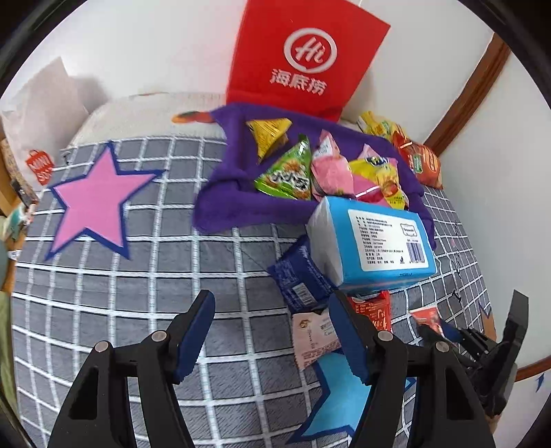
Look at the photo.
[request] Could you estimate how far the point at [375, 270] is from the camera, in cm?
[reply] Depth: 17.5cm.
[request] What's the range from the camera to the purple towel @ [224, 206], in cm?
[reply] 19.8cm, roughly.
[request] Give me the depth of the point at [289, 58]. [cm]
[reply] It's roughly 24.0cm from the lens.
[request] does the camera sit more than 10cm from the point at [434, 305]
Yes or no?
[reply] Yes.
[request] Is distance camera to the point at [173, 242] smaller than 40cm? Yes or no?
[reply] Yes.
